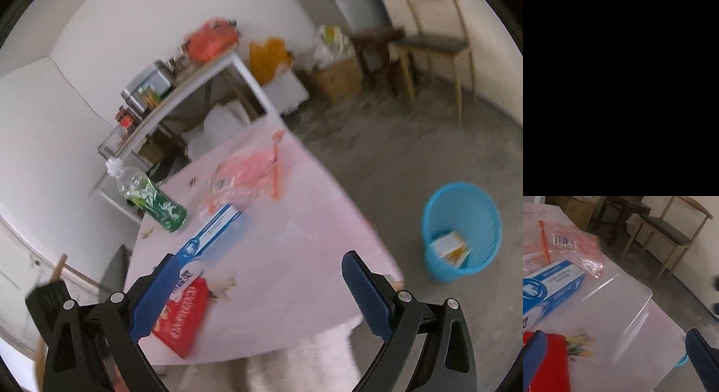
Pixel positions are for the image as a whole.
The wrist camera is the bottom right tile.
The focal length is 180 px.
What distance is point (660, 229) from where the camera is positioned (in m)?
1.270

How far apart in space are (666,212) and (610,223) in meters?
0.675

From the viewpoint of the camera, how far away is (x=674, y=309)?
134.1cm

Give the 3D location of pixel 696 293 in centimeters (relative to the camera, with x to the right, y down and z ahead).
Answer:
(70.2, 0.5, 162.5)

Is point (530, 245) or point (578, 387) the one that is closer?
point (578, 387)

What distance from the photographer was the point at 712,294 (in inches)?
60.18

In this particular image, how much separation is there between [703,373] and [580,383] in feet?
0.486

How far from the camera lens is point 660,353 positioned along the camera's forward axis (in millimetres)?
279

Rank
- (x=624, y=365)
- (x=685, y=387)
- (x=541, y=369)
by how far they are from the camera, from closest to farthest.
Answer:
(x=541, y=369), (x=624, y=365), (x=685, y=387)

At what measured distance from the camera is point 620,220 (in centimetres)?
148.4

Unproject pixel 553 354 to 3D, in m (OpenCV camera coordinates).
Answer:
(-0.078, 0.071, 0.196)

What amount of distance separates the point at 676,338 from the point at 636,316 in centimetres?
8.8

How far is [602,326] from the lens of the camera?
270mm

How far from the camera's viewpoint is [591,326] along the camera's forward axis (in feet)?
0.855

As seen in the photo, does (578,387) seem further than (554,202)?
No

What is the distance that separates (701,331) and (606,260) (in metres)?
1.139

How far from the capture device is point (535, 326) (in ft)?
0.706

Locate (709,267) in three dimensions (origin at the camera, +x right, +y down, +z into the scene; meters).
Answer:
(0.796, -0.226, 1.507)

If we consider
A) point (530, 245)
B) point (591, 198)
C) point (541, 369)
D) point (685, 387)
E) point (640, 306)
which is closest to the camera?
point (541, 369)

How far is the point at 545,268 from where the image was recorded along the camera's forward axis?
252 millimetres

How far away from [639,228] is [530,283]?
1307 millimetres

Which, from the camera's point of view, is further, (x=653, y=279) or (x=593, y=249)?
(x=653, y=279)

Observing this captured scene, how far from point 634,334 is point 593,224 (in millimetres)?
1733
